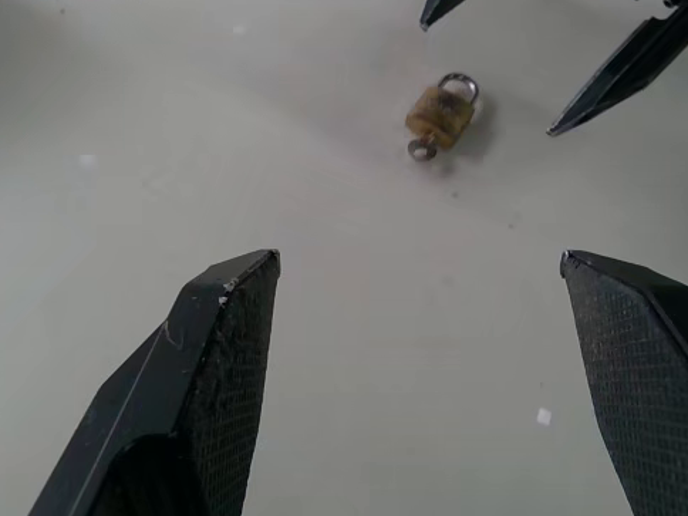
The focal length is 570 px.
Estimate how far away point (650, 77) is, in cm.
19.0
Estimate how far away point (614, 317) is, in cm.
8.3
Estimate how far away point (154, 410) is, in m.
0.06
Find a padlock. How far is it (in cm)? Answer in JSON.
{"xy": [444, 114], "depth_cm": 23.7}
